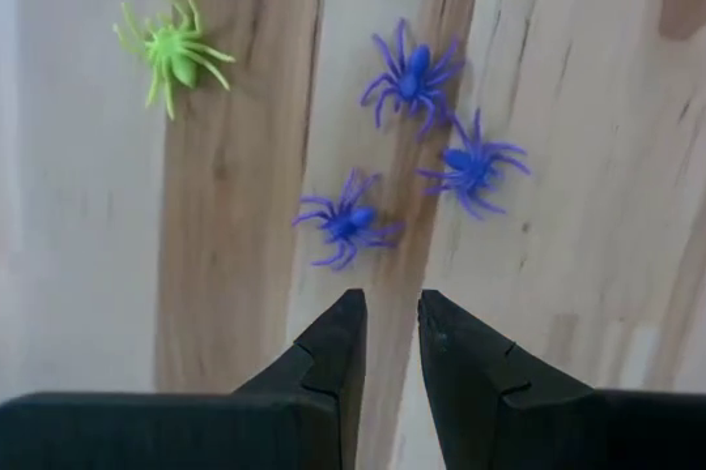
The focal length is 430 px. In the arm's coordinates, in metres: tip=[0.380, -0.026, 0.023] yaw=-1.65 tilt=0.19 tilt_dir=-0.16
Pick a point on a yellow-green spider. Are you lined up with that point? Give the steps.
Yellow-green spider: at (174, 48)
Going straight down, the gripper lands at: (385, 279)
Error right in the image ≈ -0.063 m
Error up in the image ≈ 0.072 m
Image right, in the arm's axes = (cos(yaw), sin(yaw)) = (cos(-1.65), sin(-1.65)) = (-0.079, -0.997)
Image up, in the arm's axes = (-sin(yaw), cos(yaw)) = (0.997, -0.079)
Move = error right × image right + error up × image up = -0.063 × (-0.079, -0.997) + 0.072 × (0.997, -0.079) = (0.077, 0.057) m
Target = tip + move = (0.380, -0.026) + (0.077, 0.057) = (0.457, 0.031) m
Distance to move = √(0.077² + 0.057²) = 0.096 m
Lined up (within 0.02 m)? 0.096 ≥ 0.02, so no
